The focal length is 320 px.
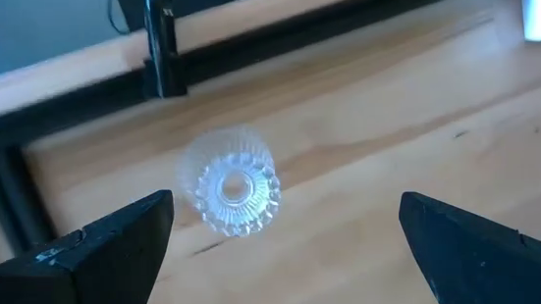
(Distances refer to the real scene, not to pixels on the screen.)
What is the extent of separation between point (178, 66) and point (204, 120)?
4.4 centimetres

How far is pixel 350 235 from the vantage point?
25.1cm

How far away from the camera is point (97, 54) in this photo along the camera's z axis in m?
0.208

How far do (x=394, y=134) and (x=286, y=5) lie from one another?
0.425 feet

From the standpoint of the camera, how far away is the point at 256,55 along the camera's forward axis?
224 mm

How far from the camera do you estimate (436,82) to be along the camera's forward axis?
265 mm

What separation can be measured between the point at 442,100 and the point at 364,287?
6.52 inches

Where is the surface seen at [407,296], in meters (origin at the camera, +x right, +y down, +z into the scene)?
(0.113, 0.120, 0.263)

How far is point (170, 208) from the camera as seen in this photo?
0.338 ft

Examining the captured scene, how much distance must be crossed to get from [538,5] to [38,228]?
40.5 cm

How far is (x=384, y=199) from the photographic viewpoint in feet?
0.843

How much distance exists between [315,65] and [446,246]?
0.599 ft

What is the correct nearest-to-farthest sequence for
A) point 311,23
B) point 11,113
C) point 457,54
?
point 11,113, point 311,23, point 457,54

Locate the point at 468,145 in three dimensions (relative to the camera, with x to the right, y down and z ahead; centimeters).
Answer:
(16.7, -0.5, 27.2)

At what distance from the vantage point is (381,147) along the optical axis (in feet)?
0.839

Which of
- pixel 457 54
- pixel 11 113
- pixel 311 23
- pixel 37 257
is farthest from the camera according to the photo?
pixel 457 54

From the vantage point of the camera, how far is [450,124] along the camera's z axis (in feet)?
0.880

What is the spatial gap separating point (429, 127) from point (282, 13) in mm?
150

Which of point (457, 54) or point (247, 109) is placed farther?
point (457, 54)

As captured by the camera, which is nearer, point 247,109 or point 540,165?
point 247,109

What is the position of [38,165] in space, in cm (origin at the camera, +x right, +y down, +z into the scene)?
(-15.3, 0.9, 20.3)

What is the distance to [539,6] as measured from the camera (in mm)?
264

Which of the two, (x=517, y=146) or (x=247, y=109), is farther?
(x=517, y=146)
